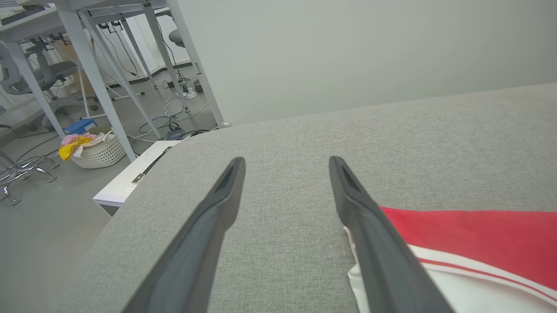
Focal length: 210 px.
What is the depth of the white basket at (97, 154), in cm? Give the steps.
Real span: about 12.9 cm
Edge pixels: (94, 146), (102, 167)
Span in the image = sqrt((102 - 94)^2 + (167 - 146)^2) = 22 px
Depth = focal length * real span / span in the image = 210 * 12.9 / 22 = 123.1 cm
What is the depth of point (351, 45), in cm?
57.3
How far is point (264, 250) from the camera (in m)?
0.23
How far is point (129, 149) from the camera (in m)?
1.06
